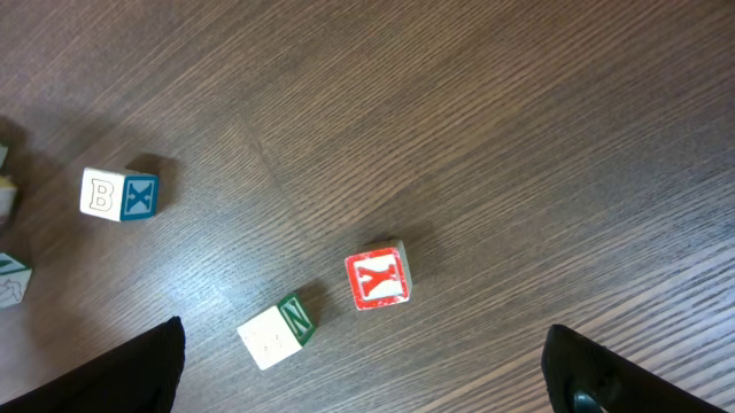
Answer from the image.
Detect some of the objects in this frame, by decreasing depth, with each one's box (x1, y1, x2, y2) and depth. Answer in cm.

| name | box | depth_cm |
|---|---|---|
| blue letter block | [121, 176, 158, 221] | 24.1 |
| white toy block | [80, 167, 158, 221] | 23.0 |
| white toy block | [238, 293, 316, 371] | 21.2 |
| red letter block | [346, 240, 412, 310] | 19.9 |

